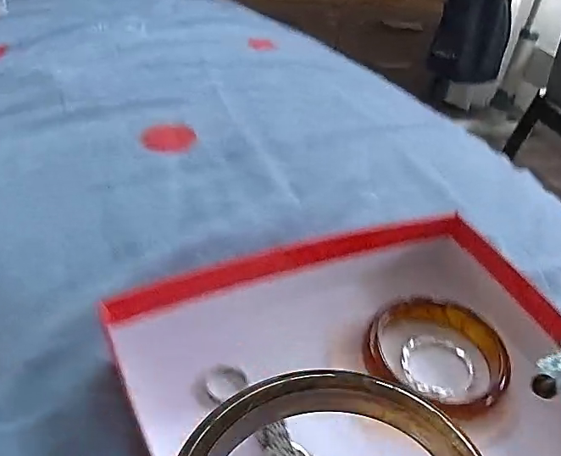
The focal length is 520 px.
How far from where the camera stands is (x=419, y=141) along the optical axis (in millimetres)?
464

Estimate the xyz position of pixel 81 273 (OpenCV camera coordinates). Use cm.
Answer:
(-11.1, 2.0, 27.9)

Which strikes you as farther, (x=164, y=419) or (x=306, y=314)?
(x=306, y=314)

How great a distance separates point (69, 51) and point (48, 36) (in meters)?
0.098

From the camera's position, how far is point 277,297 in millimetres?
265

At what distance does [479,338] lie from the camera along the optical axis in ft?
0.852

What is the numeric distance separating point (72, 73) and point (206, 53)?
0.160 meters

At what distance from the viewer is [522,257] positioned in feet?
1.095

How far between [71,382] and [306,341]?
0.116 meters

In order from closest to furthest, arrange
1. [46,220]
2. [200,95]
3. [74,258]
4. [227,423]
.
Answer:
[227,423] < [74,258] < [46,220] < [200,95]

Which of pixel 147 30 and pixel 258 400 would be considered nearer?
pixel 258 400

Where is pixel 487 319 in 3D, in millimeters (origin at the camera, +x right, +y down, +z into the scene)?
(114, 47, 269)

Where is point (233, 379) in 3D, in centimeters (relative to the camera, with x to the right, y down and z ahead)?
(-2.2, 6.9, 23.3)

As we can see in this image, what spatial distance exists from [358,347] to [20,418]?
16.6cm

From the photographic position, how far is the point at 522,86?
5.665 feet

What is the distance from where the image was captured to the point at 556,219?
401mm

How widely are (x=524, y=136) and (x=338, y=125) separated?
803 millimetres

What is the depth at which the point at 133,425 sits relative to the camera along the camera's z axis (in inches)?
8.06

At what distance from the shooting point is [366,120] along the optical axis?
48.4 centimetres

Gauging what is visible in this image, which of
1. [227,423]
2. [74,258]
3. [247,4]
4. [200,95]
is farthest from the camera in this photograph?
[247,4]

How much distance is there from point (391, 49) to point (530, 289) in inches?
64.75

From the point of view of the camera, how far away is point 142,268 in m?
0.286

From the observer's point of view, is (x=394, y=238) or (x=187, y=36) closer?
(x=394, y=238)
